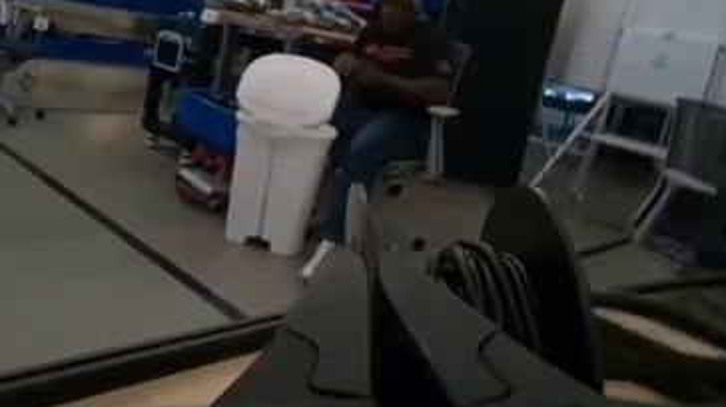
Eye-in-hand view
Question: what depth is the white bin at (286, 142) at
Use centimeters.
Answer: 276.0

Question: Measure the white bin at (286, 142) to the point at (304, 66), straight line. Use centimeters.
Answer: 33.3

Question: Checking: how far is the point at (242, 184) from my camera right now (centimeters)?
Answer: 289.7

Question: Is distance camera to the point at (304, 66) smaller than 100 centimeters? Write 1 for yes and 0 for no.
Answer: 0

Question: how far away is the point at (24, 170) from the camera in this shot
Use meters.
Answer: 3.264

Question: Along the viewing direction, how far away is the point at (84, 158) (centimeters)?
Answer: 370.3

